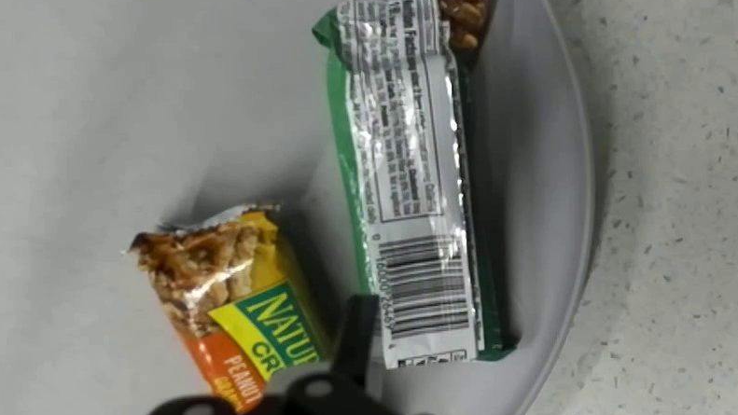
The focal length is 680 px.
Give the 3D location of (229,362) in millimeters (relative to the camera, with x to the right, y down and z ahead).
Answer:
(-42, 47, 209)

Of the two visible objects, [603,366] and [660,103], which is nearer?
[660,103]

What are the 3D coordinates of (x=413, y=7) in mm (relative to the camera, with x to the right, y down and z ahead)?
(13, -58, 202)

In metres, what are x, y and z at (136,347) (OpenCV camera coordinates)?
(-0.077, 0.047, 0.235)

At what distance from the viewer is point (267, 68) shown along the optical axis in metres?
0.22

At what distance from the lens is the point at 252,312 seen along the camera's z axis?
0.20 m

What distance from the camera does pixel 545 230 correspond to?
8.80 inches

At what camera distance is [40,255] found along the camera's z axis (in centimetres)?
22.7

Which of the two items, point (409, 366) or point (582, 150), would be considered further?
point (409, 366)

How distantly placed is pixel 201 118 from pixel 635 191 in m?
0.15

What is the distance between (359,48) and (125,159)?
3.21 inches

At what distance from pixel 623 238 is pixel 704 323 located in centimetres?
4.8

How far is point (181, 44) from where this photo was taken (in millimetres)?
214

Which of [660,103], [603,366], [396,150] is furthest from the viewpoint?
[603,366]

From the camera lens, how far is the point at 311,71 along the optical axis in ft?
0.71

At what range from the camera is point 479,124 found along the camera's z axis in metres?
0.22

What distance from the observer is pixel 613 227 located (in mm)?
233

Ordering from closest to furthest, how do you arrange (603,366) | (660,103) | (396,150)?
(396,150), (660,103), (603,366)

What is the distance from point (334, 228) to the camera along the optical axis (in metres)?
0.23

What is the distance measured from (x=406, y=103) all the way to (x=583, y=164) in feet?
0.20

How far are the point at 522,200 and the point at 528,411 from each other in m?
0.08

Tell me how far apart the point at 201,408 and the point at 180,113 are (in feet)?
0.42

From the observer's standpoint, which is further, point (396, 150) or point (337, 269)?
point (337, 269)
